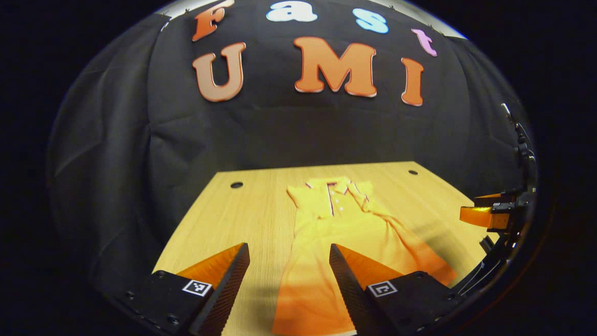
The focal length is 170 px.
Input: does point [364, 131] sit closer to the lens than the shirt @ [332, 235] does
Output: no
